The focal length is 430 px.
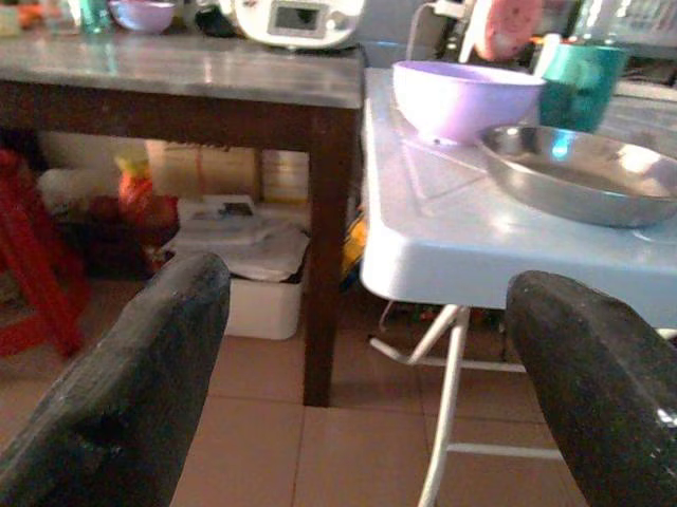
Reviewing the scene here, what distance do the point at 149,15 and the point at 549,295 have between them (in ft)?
3.80

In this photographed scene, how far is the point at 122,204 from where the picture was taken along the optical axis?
49.46 inches

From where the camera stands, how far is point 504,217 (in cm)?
27.2

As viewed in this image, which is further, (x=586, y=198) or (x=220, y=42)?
(x=220, y=42)

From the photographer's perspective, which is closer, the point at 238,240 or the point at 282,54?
the point at 282,54

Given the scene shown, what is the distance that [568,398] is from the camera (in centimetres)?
7.5

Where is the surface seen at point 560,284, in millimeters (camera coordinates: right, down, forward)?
(45, 7, 88)

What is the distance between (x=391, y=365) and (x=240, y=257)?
47.8 cm

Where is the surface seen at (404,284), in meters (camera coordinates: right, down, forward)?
(0.036, 0.018, 0.243)

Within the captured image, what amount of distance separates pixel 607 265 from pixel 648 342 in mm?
192

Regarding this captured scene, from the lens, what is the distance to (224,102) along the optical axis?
613 mm

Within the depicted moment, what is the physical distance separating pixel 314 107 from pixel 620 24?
0.67 meters

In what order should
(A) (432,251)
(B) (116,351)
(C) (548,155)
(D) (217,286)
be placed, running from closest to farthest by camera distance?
(B) (116,351)
(D) (217,286)
(A) (432,251)
(C) (548,155)

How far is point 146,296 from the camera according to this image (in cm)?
7.4

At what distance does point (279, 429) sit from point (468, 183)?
789 millimetres

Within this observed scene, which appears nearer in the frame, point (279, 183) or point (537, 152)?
point (537, 152)

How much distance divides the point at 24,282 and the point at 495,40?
109.2 centimetres

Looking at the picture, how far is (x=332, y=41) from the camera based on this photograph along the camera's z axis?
2.904 ft

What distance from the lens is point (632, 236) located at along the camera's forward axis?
0.26 m

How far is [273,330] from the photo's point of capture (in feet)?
3.78

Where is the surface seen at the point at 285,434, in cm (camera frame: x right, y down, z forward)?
(-12.0, 39.4, 92.2)

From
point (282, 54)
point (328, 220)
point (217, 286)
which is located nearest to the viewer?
point (217, 286)

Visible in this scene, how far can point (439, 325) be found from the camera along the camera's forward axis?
774 millimetres
